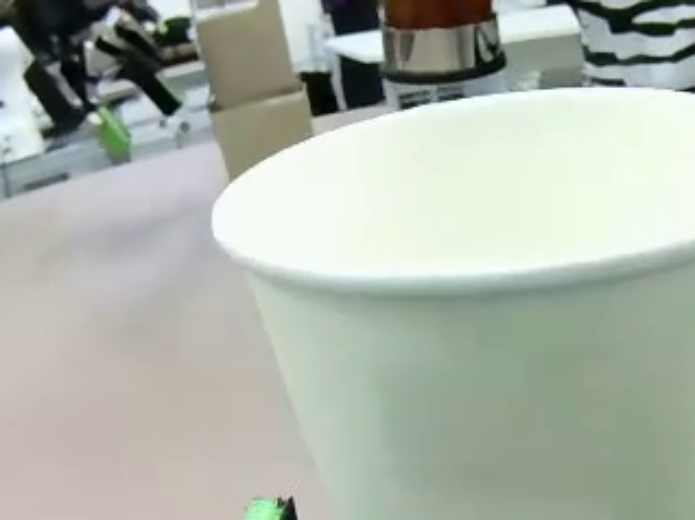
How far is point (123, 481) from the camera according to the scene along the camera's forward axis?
1.147 ft

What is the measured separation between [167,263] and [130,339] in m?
0.137

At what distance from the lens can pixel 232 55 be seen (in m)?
0.752

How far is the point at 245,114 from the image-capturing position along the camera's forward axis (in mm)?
682

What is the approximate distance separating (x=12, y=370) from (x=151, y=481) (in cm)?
20.2

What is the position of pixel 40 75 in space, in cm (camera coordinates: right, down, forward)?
(-24.8, -14.7, 59.6)

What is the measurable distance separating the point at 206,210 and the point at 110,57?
6.85 inches

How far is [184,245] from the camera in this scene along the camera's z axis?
2.164 ft

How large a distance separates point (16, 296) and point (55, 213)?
0.263 meters

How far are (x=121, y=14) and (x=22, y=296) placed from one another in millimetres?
249

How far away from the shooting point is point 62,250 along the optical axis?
734 mm

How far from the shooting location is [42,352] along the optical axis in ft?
1.674

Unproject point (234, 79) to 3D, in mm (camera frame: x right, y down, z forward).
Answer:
(-113, -176, 765)

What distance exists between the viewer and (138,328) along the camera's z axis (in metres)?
0.518

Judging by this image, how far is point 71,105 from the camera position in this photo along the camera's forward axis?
1.966ft

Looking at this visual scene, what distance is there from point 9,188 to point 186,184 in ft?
5.139

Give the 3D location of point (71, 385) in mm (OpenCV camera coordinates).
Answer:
(-168, 72, 456)

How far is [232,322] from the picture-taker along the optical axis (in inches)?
19.48
